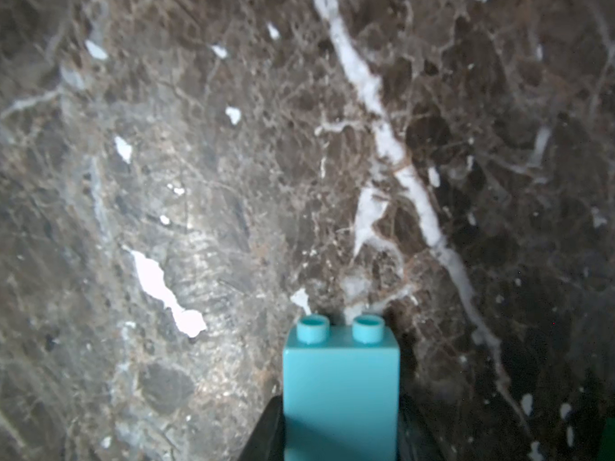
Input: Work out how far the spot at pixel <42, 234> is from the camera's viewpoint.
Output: It's 10.0 cm away.
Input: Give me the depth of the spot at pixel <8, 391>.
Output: Approximately 10.6 cm.
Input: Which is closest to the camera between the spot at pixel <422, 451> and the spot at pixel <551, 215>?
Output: The spot at pixel <422, 451> is the nearer one.
